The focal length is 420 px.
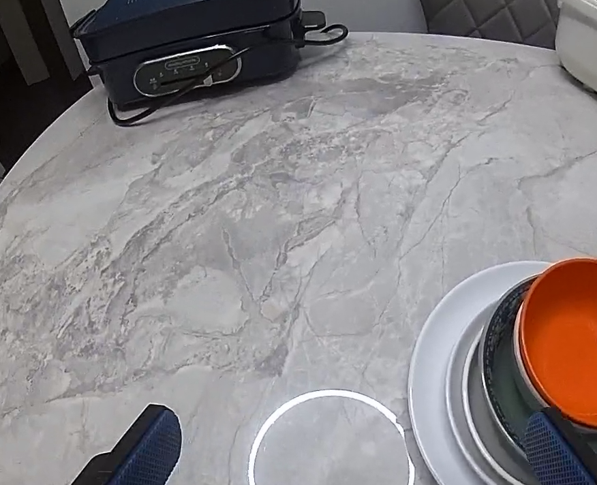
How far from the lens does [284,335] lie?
327 millimetres

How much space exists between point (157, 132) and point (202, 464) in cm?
42.8

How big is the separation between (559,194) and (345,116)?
10.55 inches

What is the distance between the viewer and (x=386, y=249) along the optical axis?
0.368 meters

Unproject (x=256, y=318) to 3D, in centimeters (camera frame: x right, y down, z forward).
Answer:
(-3.5, 6.1, 34.0)

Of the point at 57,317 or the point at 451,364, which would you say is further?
the point at 57,317

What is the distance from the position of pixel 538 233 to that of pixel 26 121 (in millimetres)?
2947

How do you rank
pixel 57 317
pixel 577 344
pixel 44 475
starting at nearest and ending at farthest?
pixel 577 344 → pixel 44 475 → pixel 57 317

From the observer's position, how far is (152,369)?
0.323 m

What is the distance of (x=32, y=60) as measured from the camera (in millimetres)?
2240

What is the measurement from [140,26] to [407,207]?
412 millimetres

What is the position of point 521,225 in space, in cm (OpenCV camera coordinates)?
(21.2, -2.1, 36.8)

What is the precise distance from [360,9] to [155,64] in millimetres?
670

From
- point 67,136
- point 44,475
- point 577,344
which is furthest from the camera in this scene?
point 67,136

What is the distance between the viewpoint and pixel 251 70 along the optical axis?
55.2cm

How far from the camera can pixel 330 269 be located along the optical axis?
1.188ft

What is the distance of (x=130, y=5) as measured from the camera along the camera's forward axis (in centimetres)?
47.5

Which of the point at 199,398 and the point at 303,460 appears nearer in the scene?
the point at 303,460

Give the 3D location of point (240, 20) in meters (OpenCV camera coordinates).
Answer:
(-0.082, -0.287, 0.490)

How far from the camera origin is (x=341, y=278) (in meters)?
0.354

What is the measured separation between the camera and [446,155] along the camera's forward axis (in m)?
0.441

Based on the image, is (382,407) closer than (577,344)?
No

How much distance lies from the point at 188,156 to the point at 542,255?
1.324 feet
